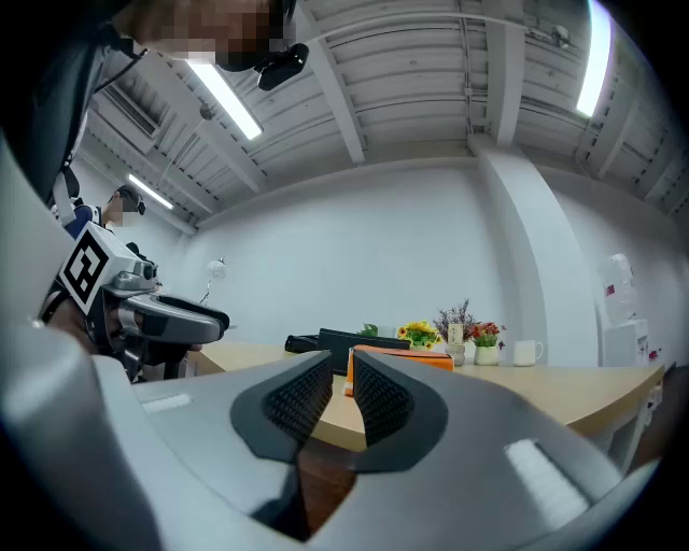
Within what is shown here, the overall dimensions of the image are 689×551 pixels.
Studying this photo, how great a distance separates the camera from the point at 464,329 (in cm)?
58.9

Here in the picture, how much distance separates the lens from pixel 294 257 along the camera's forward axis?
1650mm

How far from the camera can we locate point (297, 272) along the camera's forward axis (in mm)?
1564

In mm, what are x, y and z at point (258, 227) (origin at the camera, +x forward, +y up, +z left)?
(2118, 650, 1218)

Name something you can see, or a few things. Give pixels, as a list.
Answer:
- tissue box (405, 358)

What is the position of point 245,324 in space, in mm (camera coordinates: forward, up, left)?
(1567, -559, 1069)

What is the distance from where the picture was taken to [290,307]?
1448mm

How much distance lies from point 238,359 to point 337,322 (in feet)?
3.307

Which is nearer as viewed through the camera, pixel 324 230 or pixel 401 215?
pixel 401 215

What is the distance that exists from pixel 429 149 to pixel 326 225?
148.1 centimetres

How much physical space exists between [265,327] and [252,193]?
234.6cm

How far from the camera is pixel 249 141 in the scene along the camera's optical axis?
69.47 inches

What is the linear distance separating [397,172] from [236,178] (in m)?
2.767

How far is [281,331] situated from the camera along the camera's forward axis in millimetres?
1384

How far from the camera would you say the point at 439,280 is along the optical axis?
1.076 meters

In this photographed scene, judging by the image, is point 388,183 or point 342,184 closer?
point 388,183

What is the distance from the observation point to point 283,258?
170.5cm

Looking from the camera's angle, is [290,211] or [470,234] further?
[290,211]
